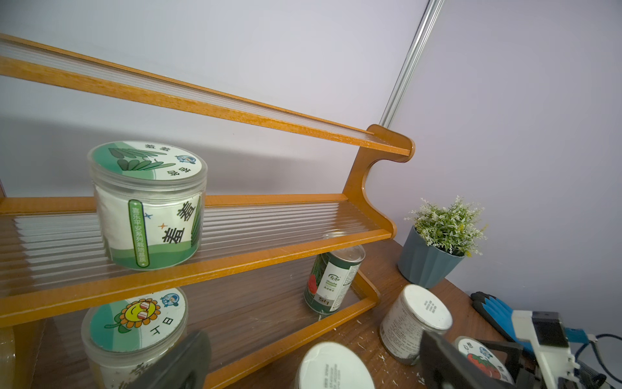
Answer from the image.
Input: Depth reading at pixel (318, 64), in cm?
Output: Depth: 50.9 cm.
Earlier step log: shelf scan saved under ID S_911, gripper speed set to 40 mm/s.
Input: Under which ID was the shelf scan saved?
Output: S_911
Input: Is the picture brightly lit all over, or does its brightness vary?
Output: It varies, with darker corners and shaded areas under the shelves.
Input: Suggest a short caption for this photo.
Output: Containers on and around a wooden shelf
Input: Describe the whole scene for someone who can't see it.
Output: A wooden rack with ridged translucent shelves stands against a pale wall, holding labelled containers and a can. More containers sit on a brown wooden surface beside it, along with a potted plant with small pale flowers. Dark blurry shapes intrude at the bottom edge, and some equipment with a cable is at the right.
